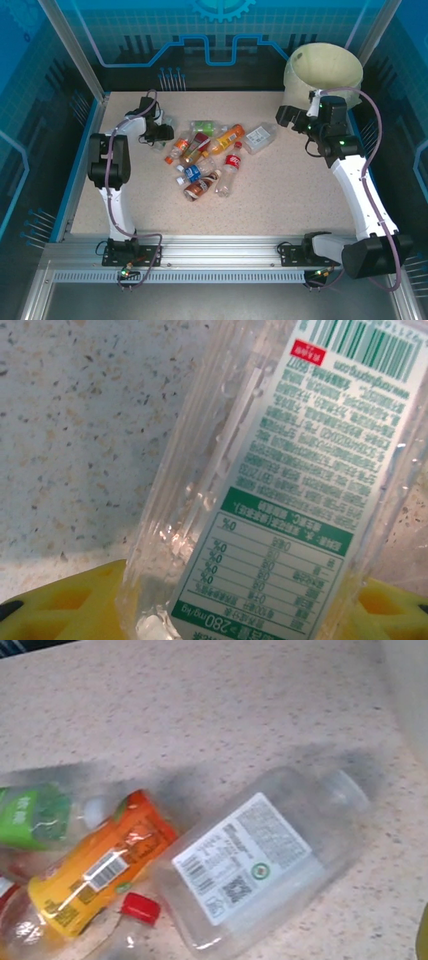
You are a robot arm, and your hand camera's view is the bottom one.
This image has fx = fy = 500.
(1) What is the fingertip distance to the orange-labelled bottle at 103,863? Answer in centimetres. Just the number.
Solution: 30.5
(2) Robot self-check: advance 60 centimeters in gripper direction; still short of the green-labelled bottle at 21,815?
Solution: no
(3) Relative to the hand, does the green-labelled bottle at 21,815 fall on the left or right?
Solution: left
